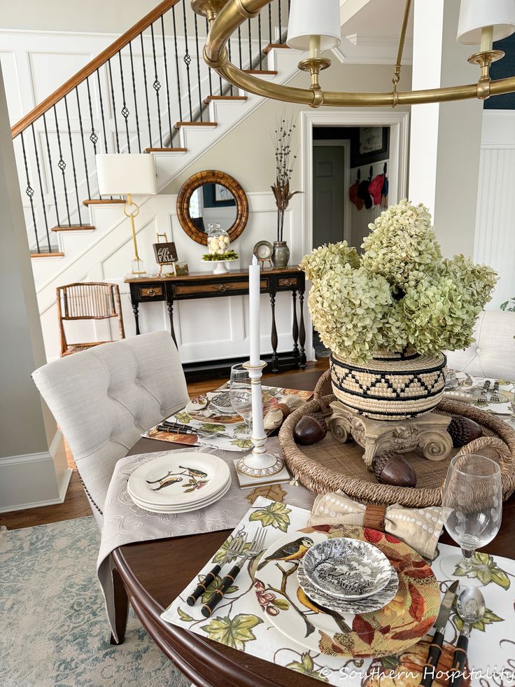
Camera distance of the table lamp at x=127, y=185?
355.5 cm.
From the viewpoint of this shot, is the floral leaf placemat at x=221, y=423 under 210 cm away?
Yes.
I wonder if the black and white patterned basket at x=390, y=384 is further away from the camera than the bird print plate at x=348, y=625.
Yes.
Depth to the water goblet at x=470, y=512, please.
90.4 cm.
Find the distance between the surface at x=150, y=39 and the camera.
455.1 cm.
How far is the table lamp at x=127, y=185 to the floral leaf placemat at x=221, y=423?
243.1 cm.
